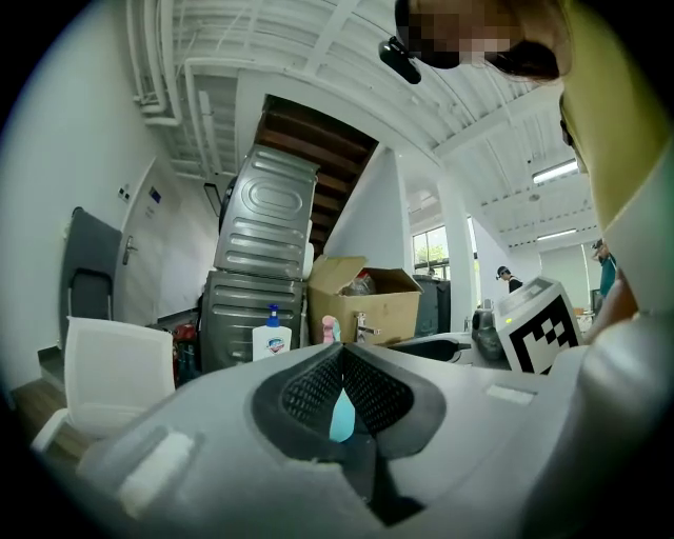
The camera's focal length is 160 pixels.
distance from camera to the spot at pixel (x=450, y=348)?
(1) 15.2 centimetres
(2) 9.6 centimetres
(1) 15.2 centimetres
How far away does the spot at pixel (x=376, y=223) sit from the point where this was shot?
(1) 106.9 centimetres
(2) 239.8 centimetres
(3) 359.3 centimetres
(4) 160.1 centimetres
(4) 160.1 centimetres
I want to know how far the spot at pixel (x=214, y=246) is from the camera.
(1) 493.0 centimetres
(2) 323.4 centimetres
(2) 323.4 centimetres
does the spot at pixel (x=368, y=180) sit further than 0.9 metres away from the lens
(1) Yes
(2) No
(1) Yes
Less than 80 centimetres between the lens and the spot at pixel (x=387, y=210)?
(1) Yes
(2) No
(2) No
